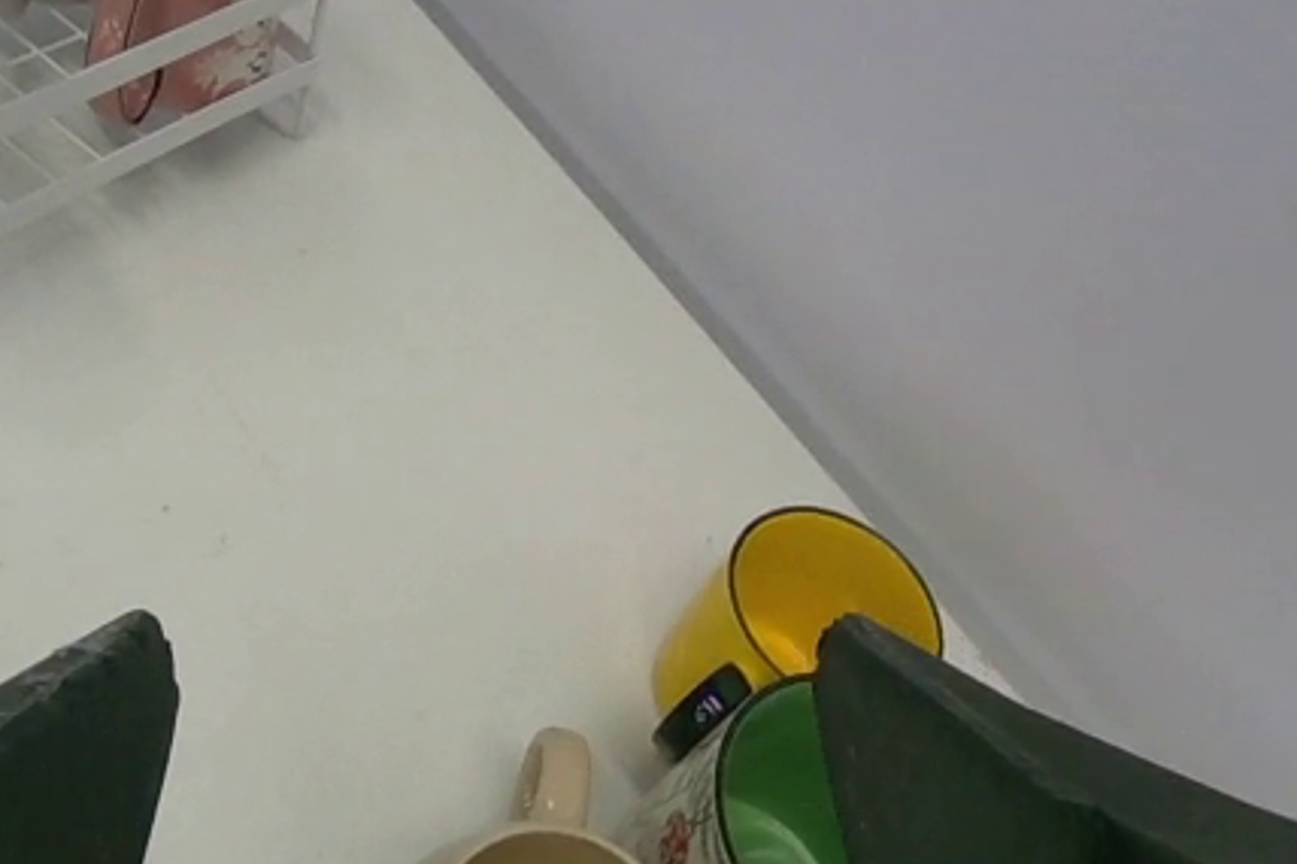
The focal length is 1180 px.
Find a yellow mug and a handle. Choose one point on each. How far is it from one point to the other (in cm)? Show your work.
Yellow mug: at (801, 568), depth ≈ 48.3 cm
Handle: at (553, 786), depth ≈ 38.0 cm
Offset in the image plane ≈ 12.4 cm
Depth offset = 48.3 - 38.0 = 10.3 cm
Distance = sqrt(offset in the image plane^2 + depth offset^2) = sqrt(12.4^2 + 10.3^2) = 16.1 cm
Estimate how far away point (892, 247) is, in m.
0.568
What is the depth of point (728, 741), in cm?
36.9
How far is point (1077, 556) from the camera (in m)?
0.546
